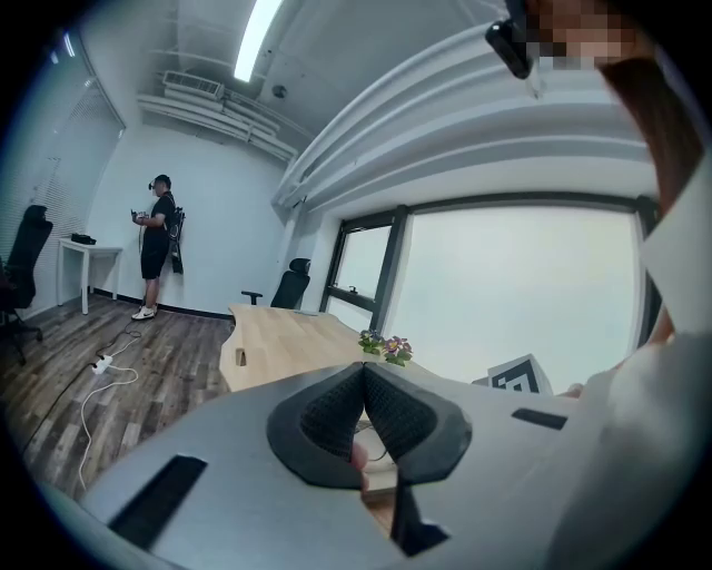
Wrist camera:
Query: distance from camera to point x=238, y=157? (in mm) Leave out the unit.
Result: 1916
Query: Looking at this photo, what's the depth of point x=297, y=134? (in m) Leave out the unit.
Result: 2.059
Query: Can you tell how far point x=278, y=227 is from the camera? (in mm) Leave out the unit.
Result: 2556
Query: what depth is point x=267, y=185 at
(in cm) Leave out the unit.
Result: 230.2
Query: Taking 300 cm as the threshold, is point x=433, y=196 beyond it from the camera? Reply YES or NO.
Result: NO.
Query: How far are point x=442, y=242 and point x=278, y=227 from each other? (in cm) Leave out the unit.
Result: 247.0
